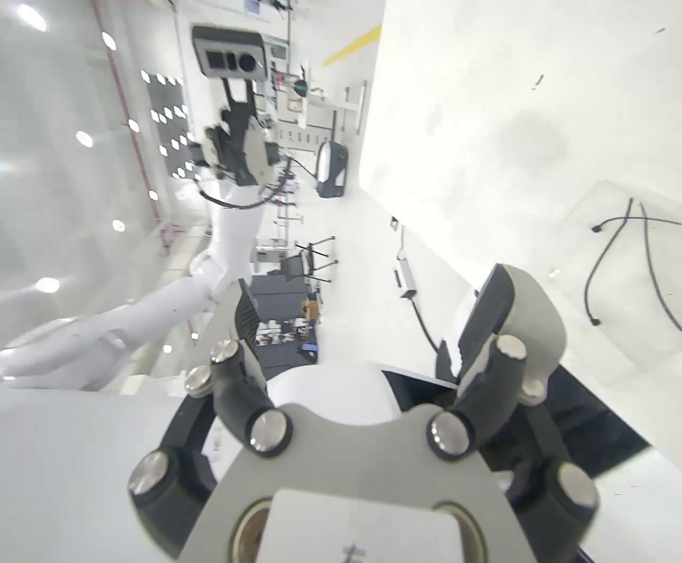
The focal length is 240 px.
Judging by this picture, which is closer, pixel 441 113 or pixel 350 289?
pixel 441 113

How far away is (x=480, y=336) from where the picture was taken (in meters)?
0.082

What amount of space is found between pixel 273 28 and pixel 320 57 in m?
3.407

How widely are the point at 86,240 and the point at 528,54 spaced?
686.1 cm

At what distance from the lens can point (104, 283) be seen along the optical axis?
4.744m

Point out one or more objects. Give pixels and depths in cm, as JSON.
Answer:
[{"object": "tiny dark fleck", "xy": [539, 80], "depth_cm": 22.0}]

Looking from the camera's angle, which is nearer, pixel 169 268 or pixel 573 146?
pixel 573 146

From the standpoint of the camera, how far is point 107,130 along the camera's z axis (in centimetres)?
515.4

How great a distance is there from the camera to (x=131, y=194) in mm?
5634

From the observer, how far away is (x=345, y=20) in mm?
2879

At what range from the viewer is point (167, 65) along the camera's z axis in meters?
5.640

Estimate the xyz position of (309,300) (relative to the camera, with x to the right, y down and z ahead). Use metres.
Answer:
(-0.980, 0.699, 4.446)

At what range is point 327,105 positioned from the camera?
254.8cm

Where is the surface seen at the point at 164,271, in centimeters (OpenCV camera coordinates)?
(-483.1, 19.9, 580.4)

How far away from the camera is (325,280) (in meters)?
4.044

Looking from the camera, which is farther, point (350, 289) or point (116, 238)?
point (116, 238)

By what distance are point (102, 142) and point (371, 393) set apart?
770.7 centimetres

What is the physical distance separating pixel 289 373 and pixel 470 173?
39.7cm
